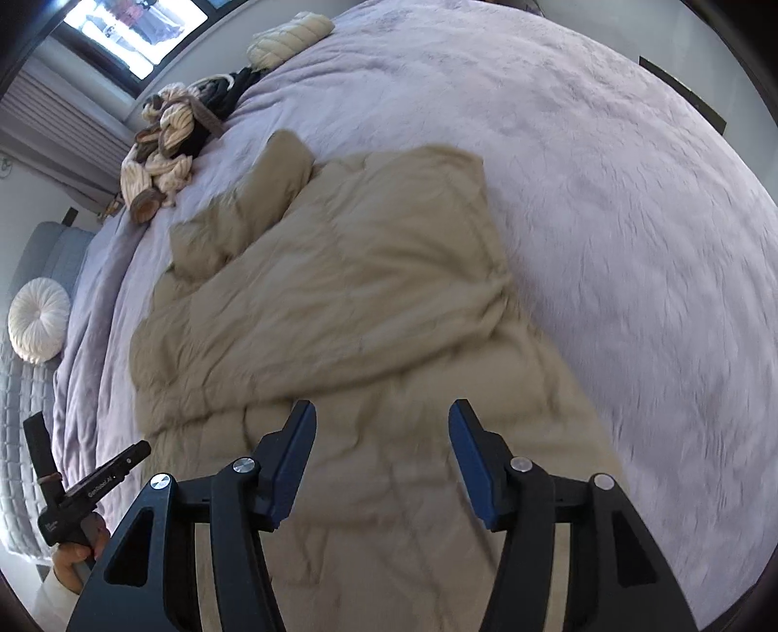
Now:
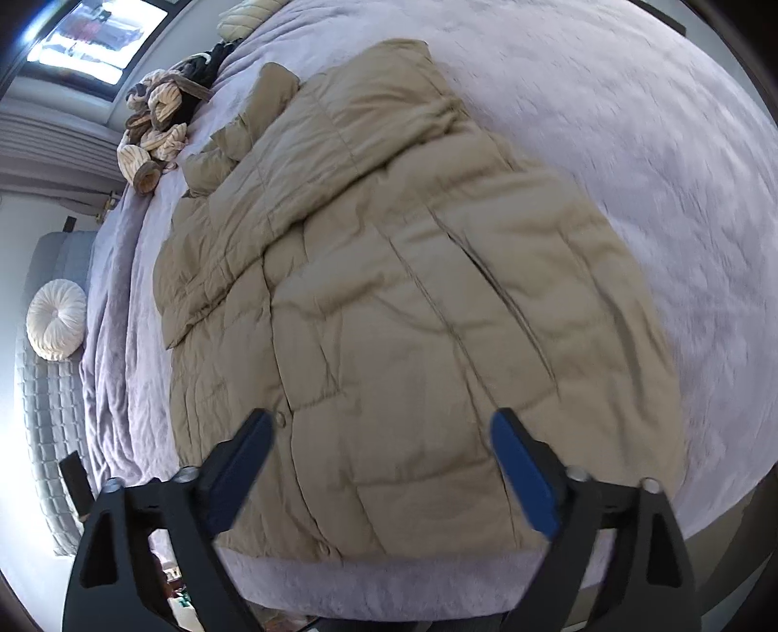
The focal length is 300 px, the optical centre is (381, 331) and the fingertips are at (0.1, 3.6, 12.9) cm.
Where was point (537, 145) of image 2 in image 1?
[586, 360]
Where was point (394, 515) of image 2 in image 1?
out of view
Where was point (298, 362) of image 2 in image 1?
[278, 545]
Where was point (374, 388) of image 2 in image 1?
[355, 596]
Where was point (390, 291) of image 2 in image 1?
[382, 535]
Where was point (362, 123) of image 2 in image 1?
[381, 293]
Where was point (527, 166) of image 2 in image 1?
[570, 414]
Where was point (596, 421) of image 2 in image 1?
out of view
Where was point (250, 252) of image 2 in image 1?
[231, 400]
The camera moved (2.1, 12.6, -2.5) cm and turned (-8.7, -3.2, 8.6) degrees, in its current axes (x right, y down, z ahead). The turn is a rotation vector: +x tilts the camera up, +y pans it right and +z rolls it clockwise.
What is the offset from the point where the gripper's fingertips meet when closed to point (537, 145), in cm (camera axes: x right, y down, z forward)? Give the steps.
In image 1: (586, 360)
Lens distortion: too large to triangulate
Depth by eye ~ 18.0 cm
Right of the camera ~ 12.3 cm
Down from the camera ~ -14.8 cm
Offset = (right, down, depth) - fingertips = (12.3, -14.8, 18.0) - (0.1, 3.6, 12.9) = (12.2, -18.4, 5.1) cm
Would closing now pinch that exact spot? no
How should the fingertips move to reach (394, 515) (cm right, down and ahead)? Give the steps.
In image 1: out of view, so can't triangulate
Depth by eye ~ 17.1 cm
Right of the camera ~ 0.8 cm
Down from the camera ~ 12.1 cm
Offset = (right, down, depth) - fingertips = (0.8, 12.1, 17.1) - (0.1, 3.6, 12.9) = (0.7, 8.5, 4.2) cm
Would closing now pinch that exact spot? no
